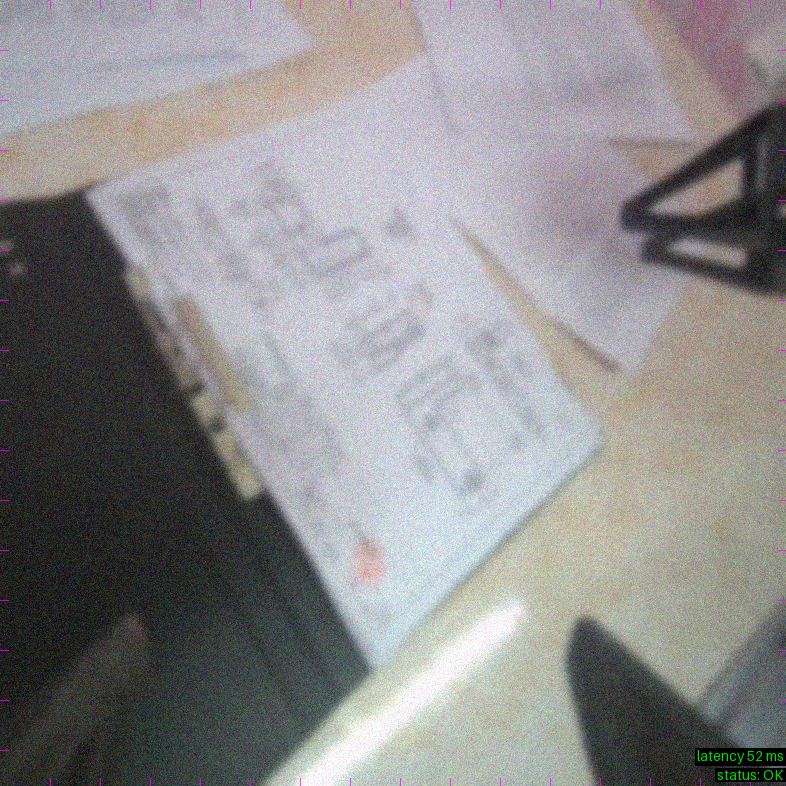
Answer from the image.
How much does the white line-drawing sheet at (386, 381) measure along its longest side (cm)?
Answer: Approximately 30 centimeters.
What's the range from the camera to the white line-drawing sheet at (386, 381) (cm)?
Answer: Approximately 28 centimeters.
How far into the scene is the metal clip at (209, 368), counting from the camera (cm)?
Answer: Approximately 24 centimeters.
